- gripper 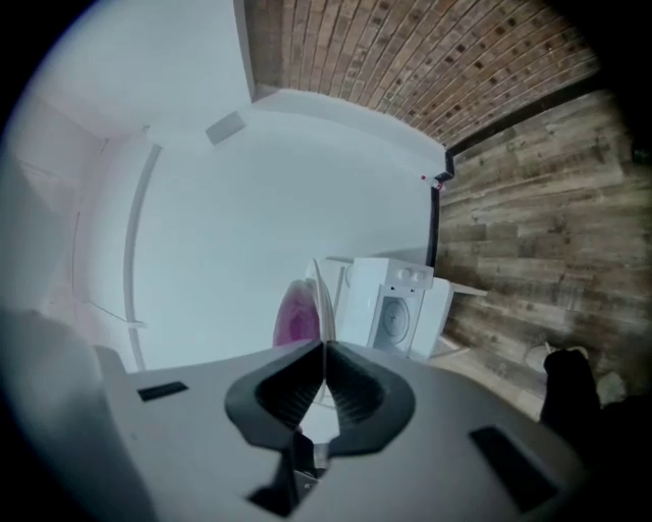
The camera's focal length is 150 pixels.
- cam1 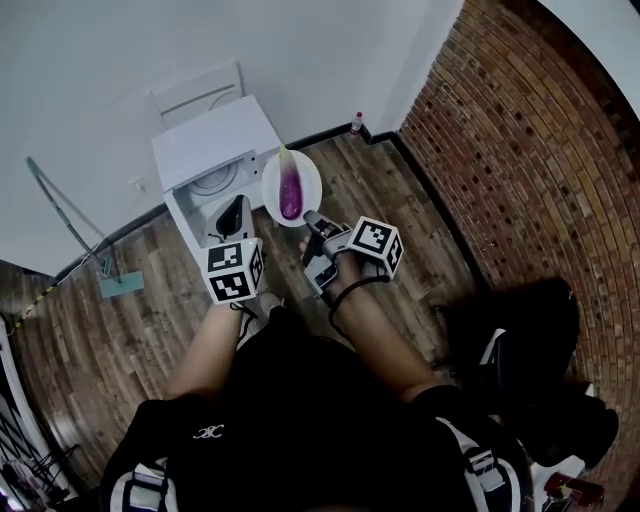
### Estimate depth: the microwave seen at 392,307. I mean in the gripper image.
71 cm

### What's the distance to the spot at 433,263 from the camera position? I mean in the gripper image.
98 cm

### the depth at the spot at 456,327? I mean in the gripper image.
72 cm

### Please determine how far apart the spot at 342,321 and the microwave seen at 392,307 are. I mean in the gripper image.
29 cm

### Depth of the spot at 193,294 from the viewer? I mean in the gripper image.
70 cm

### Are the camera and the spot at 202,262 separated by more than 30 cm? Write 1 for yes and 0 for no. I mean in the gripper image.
1

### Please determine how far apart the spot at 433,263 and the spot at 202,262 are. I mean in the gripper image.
148 cm

